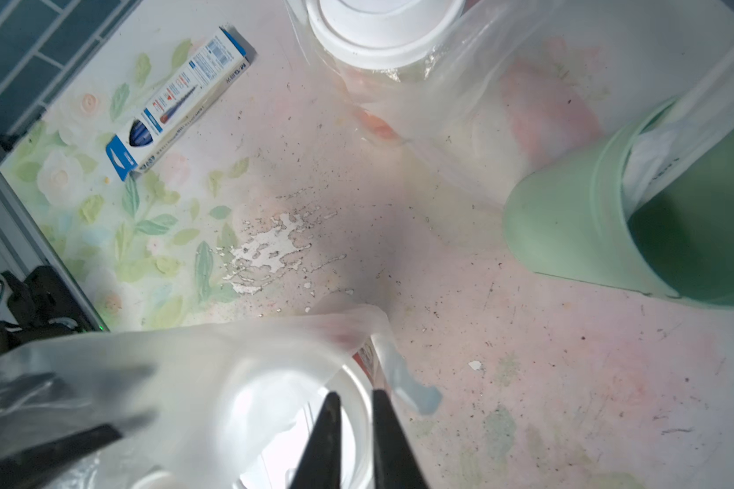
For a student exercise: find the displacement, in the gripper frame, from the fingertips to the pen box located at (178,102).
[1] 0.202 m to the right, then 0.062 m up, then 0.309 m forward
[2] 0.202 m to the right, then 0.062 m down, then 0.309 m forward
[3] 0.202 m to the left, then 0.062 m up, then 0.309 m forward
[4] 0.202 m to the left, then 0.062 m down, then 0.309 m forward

3

